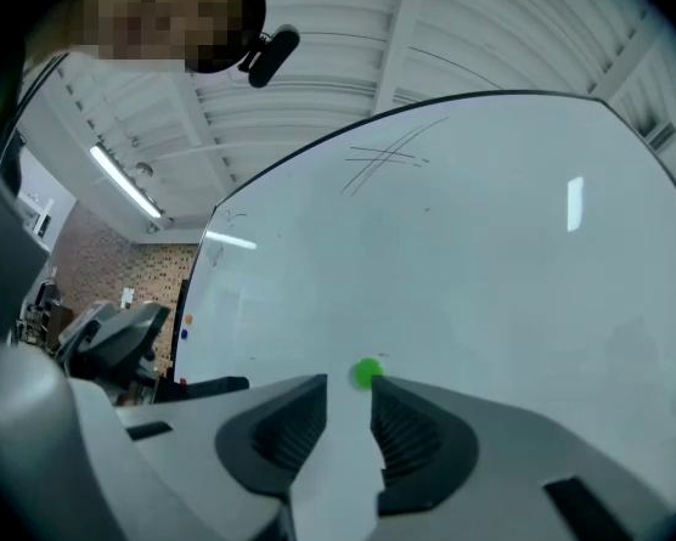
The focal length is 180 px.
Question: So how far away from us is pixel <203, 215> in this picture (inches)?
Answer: 100.1

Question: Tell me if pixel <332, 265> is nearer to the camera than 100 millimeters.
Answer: No

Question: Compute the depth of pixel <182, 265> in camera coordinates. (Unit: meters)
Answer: 2.299

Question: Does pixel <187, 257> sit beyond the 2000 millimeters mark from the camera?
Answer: Yes

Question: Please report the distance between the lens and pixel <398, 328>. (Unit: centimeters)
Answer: 16.9

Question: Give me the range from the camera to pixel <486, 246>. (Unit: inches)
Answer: 6.0

